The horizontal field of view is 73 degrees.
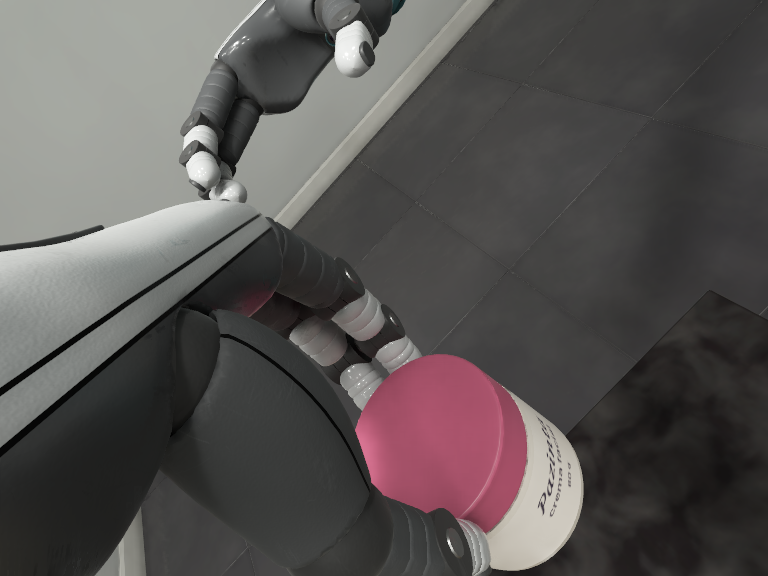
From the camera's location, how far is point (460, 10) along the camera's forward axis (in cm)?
241.6

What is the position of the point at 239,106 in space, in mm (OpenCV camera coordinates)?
(-83, -104, 300)

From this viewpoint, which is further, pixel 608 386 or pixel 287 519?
pixel 608 386

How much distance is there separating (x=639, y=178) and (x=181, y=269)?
1584 mm

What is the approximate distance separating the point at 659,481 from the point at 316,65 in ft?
1.399

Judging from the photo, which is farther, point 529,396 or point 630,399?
point 529,396

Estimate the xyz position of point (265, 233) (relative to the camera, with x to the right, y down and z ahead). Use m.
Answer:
(-0.028, -0.013, 0.126)

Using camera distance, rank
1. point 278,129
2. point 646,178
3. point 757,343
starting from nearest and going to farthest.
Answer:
point 757,343
point 646,178
point 278,129

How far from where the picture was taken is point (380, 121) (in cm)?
250.5

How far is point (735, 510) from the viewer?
1.327 feet

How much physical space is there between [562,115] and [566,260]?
601 millimetres

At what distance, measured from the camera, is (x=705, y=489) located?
1.388ft

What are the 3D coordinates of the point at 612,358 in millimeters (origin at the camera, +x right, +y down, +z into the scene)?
(544, 168, 1246)

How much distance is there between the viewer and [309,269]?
0.152 meters

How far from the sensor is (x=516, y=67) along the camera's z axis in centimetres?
208.2

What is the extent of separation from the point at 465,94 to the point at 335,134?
0.629 metres

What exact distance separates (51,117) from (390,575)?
2333mm

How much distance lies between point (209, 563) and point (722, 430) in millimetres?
1765

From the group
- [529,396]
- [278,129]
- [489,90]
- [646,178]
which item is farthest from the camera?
[278,129]

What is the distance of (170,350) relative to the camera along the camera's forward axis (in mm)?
76

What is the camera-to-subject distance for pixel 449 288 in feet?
5.571

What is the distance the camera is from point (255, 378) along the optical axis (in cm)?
8.3

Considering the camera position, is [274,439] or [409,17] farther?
[409,17]
